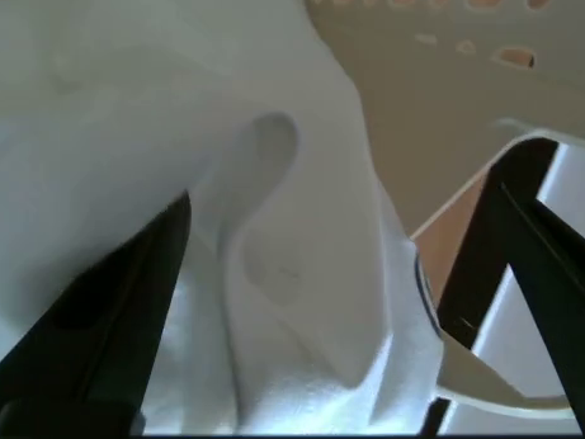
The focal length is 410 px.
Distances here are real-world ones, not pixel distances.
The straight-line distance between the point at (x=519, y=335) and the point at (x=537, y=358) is 41 millimeters.
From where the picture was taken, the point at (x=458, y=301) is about 729 millimeters away.
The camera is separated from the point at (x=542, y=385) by 597 millimeters.
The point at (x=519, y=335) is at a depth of 635 millimeters.
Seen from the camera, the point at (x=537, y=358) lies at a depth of 608 millimeters.
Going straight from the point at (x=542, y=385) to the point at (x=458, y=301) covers 182 millimeters.
